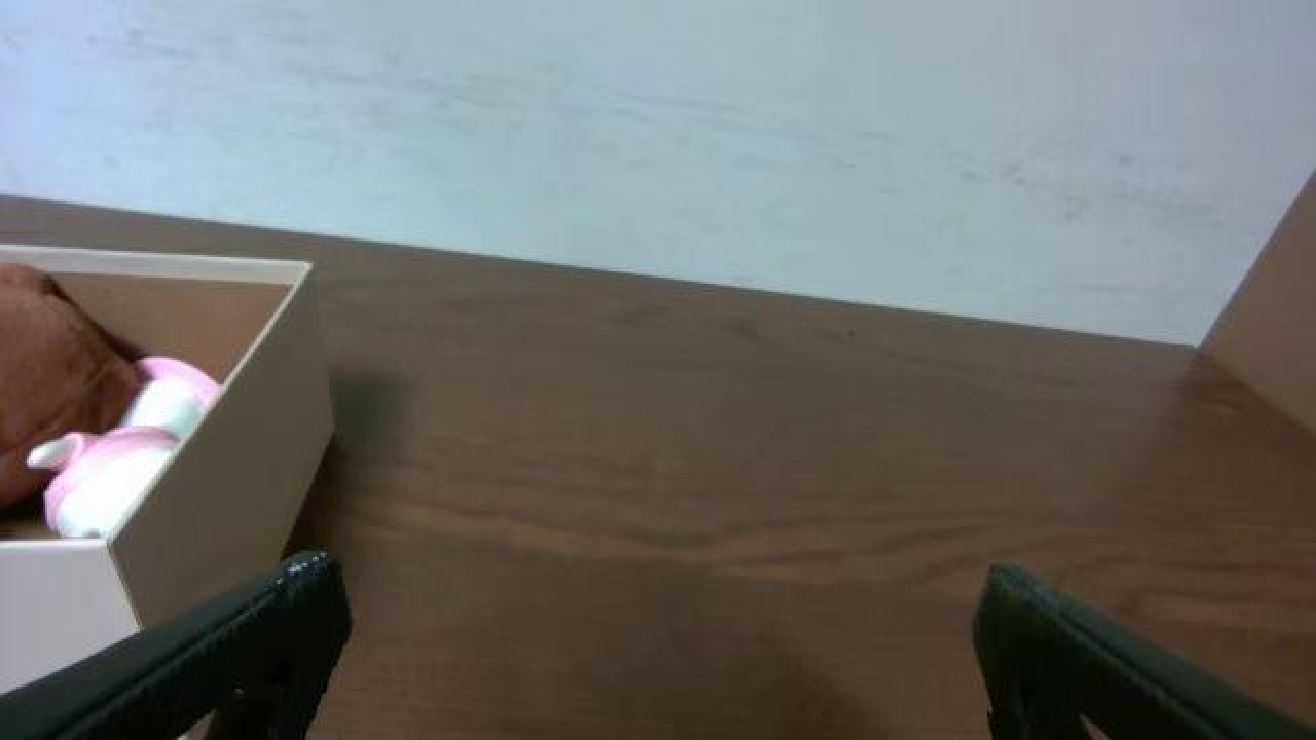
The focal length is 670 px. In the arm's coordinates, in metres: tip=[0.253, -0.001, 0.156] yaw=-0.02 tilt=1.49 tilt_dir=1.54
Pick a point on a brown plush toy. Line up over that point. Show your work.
Brown plush toy: pixel (66, 377)
Spot straight below the gripper: below the image
Offset right in the image ≈ -0.234 m
Offset up in the image ≈ 0.166 m
Image right, in the arm's axes = (cos(yaw), sin(yaw)) = (cos(-0.02), sin(-0.02)) = (1.000, -0.020)
Image up, in the arm's axes = (-sin(yaw), cos(yaw)) = (0.020, 1.000)
Move = offset right × image right + offset up × image up = -0.234 × (1.000, -0.020) + 0.166 × (0.020, 1.000) = (-0.231, 0.171) m
New position = tip + move = (0.253, -0.001) + (-0.231, 0.171) = (0.022, 0.170) m
Length of the move = √((-0.231)² + 0.171²) = 0.287 m
Lined up before moving (within 0.02 m)? 0.287 ≥ 0.02, so no
